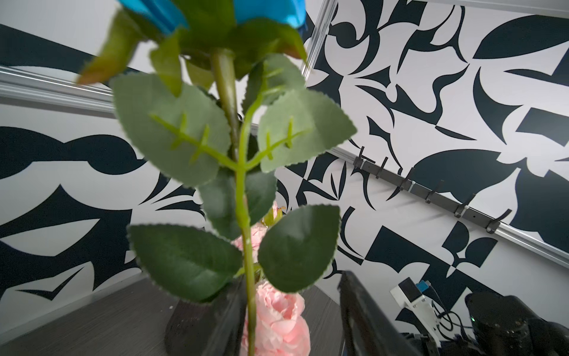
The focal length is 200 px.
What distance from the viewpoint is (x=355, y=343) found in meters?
0.077

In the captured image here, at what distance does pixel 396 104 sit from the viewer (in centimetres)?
64.3

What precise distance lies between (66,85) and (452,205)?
0.846 metres

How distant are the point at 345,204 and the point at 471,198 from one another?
34.8 centimetres

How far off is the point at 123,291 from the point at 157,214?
17.2 cm

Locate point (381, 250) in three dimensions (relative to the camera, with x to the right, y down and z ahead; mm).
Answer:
(306, 255, 680)

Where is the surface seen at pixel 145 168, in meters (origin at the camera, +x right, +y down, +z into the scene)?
(-0.332, -0.003, 0.448)

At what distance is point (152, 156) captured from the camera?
0.223 feet

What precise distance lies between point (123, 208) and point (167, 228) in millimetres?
505

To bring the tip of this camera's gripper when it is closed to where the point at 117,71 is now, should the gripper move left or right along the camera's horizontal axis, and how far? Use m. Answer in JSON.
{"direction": "left", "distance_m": 0.062}

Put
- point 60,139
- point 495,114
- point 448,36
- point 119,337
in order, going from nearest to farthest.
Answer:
point 60,139
point 119,337
point 495,114
point 448,36

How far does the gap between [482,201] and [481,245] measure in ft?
0.382

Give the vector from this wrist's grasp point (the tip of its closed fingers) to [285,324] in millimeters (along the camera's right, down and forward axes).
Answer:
(-4, 70, 72)

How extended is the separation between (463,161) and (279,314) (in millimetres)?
654

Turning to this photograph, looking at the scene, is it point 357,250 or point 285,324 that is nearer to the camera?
point 285,324

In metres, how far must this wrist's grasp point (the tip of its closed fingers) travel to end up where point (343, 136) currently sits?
0.069

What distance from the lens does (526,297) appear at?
0.520 meters

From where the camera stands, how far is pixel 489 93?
53.6 centimetres

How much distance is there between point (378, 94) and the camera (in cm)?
66.5

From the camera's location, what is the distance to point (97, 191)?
392 mm

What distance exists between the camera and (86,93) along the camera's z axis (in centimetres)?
29.9

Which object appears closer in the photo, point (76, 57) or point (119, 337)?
point (76, 57)

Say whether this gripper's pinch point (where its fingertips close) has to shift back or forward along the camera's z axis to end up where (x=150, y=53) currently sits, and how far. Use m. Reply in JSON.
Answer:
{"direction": "back", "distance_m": 0.032}

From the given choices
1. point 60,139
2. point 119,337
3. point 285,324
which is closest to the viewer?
point 285,324

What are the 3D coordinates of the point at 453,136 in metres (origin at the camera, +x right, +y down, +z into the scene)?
(0.468, -0.092, 0.577)

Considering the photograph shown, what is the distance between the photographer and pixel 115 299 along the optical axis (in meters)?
0.445
